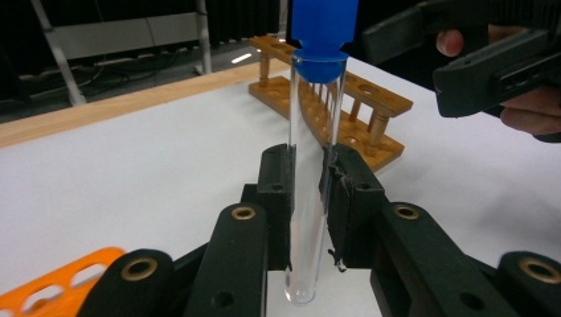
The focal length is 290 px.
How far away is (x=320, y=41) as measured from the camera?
65mm

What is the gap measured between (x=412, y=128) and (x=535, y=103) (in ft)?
0.789

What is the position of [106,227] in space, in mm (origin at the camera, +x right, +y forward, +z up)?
(-153, 251, -60)

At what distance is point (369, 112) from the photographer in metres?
0.438

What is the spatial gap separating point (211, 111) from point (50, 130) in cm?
21.3

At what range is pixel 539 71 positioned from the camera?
0.376 feet

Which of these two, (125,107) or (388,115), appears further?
(125,107)

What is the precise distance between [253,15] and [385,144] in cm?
242.9

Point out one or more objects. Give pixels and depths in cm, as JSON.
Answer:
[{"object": "tube", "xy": [311, 192], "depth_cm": 8.5}]

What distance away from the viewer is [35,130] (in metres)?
0.381

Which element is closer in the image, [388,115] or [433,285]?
[433,285]

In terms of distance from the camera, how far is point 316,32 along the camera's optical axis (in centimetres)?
6.3

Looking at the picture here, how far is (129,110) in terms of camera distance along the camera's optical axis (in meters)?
0.435

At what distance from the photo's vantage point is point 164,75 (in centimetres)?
188.6

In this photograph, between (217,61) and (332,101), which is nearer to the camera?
(332,101)

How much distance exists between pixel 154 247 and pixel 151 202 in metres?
0.052

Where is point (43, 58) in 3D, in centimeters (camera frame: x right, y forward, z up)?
(-142.7, 171.2, 60.5)

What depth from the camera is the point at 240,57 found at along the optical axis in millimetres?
2226
